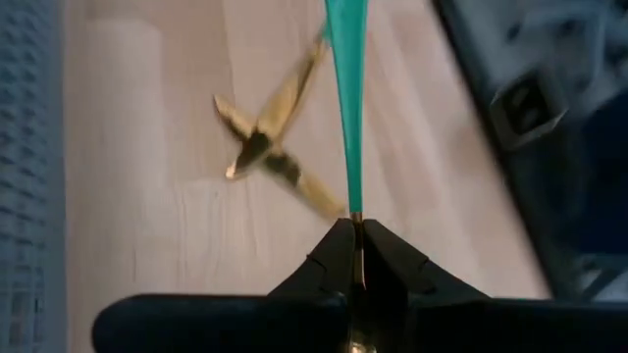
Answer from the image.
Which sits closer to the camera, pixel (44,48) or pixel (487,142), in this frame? Pixel (44,48)
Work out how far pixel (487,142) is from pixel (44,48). 12.2 inches
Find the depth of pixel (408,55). 10.6 inches
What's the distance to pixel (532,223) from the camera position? 9.2 inches
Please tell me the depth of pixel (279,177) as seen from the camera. 8.2 inches
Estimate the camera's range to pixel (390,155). 9.1 inches
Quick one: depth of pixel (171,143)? 7.9 inches
